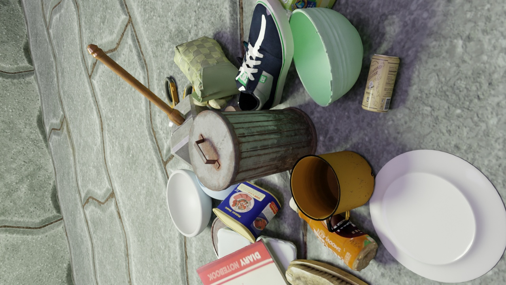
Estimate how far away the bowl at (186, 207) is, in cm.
95.0
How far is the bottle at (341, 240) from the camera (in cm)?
62.0
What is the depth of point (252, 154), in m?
0.568
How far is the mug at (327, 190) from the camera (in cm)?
57.9
